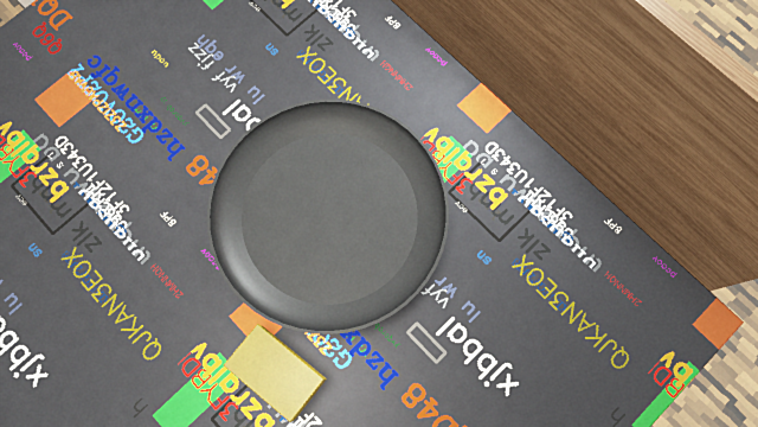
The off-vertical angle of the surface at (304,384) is 90 deg.
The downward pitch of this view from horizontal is 76 deg.
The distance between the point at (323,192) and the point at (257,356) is 19.9 cm.
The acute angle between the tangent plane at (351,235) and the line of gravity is 90 deg.
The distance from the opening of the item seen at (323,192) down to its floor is 2.3 cm.
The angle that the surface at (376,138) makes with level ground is 20 deg.
